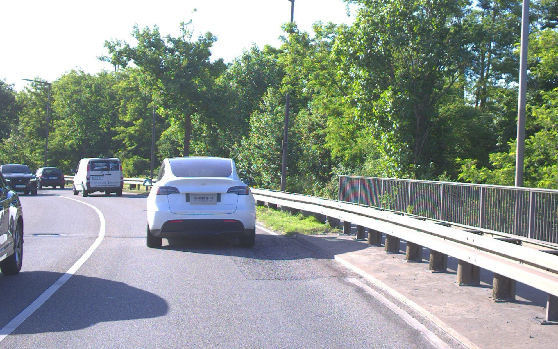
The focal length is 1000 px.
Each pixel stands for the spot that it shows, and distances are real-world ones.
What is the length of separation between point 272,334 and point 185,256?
7.21 m

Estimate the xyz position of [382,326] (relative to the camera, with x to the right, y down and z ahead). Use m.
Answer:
(0.95, 1.39, 8.97)

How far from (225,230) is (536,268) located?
8728 millimetres

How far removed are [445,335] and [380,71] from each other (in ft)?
59.6

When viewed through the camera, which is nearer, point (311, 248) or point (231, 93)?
point (311, 248)

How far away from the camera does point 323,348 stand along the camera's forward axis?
8.06m

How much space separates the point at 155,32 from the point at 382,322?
1543 inches

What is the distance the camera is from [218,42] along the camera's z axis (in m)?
46.0

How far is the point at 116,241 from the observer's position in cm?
1943

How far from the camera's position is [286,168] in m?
52.5

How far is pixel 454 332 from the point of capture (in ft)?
28.1

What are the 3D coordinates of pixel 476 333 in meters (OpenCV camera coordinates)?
(1.67, 1.35, 8.31)

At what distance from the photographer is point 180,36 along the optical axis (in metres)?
46.5

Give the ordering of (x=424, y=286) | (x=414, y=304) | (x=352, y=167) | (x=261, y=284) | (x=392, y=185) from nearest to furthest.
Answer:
(x=414, y=304) → (x=424, y=286) → (x=261, y=284) → (x=392, y=185) → (x=352, y=167)

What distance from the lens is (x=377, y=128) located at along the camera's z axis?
32.8 metres

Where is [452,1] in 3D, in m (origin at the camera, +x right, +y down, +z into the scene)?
(4.51, -4.31, 25.55)

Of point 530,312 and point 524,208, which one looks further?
point 524,208

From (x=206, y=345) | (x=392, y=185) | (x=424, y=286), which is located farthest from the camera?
(x=392, y=185)

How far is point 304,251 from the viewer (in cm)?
1666

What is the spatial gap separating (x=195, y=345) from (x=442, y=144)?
23567 millimetres

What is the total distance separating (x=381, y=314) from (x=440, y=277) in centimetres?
268

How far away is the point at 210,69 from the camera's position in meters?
46.0

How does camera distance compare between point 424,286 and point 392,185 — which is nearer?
point 424,286
